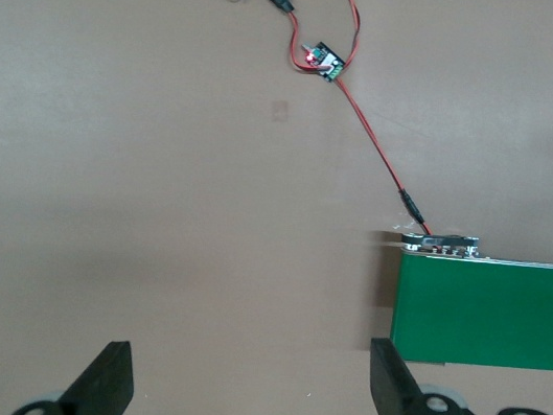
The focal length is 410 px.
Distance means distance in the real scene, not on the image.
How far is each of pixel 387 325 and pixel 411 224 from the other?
16.3cm

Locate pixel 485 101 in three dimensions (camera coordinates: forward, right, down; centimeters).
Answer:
(59.7, 31.3, -15.8)

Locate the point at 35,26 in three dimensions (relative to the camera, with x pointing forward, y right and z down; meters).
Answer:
(0.550, -0.334, -0.250)

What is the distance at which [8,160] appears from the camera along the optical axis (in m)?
0.57

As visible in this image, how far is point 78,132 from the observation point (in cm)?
57.1

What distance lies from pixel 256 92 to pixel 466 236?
1.270 feet

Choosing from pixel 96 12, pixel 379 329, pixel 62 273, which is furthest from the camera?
pixel 379 329

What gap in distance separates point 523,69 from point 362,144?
0.882 ft

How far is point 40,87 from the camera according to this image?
560mm

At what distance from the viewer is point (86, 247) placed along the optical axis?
59.1 cm

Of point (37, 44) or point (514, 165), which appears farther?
point (514, 165)

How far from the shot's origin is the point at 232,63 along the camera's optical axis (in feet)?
1.87

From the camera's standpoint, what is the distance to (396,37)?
1.896ft

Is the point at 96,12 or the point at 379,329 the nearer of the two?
the point at 96,12

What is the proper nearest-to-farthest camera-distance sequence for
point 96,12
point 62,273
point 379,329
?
point 96,12
point 62,273
point 379,329

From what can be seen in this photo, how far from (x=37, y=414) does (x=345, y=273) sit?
1.780 feet

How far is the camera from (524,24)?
586 mm

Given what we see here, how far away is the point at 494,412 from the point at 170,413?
0.52 m

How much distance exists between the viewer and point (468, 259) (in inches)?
21.89

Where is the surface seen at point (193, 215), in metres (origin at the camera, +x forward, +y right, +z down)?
(0.595, -0.121, 0.012)

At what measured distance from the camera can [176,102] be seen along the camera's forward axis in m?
0.57

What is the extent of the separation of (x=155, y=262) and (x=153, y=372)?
171mm
